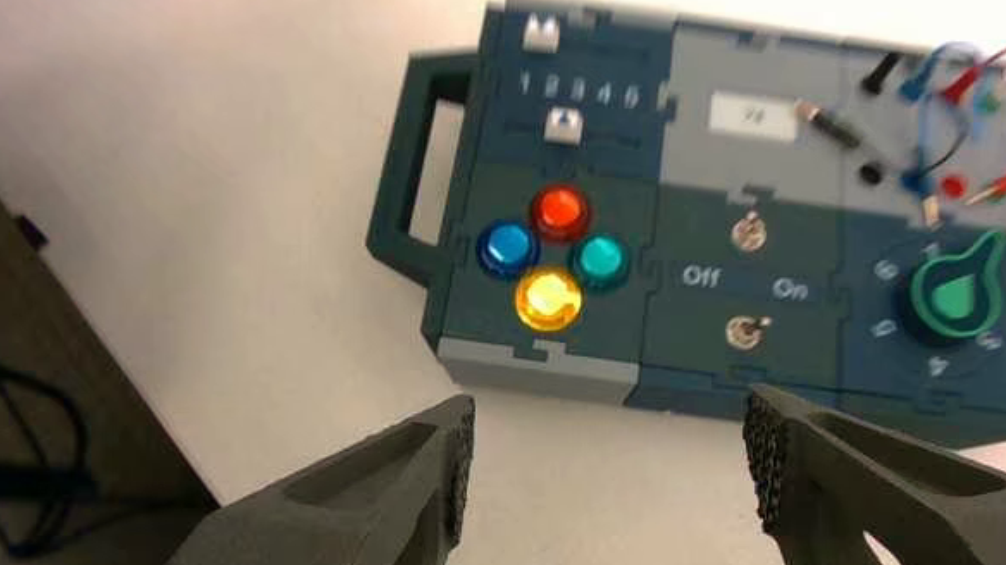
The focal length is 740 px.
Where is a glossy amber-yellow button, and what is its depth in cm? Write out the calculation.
Pixel: (546, 297)
Edge pixels: (514, 299), (583, 299)
Size in pixels = 583 - 514 = 69 px
Physical size ≈ 3.4 cm
Distance from the camera = focal length × physical size / size in pixels = 740 × 3.4 / 69 = 36.5 cm
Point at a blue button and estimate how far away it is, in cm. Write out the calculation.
Pixel: (503, 247)
Edge pixels: (485, 266), (528, 231)
Size in pixels = √((528 - 485)² + (266 - 231)²) = 55 px
Physical size ≈ 2.8 cm
Distance from the camera = focal length × physical size / size in pixels = 740 × 2.8 / 55 = 37.7 cm
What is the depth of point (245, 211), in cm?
46.8
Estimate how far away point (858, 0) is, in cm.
53.1
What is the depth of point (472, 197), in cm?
38.2
